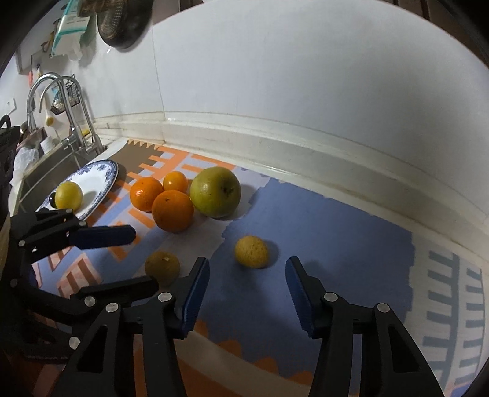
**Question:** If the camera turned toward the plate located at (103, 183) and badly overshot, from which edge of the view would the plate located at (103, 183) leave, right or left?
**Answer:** right

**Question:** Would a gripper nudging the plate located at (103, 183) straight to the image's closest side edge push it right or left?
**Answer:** left

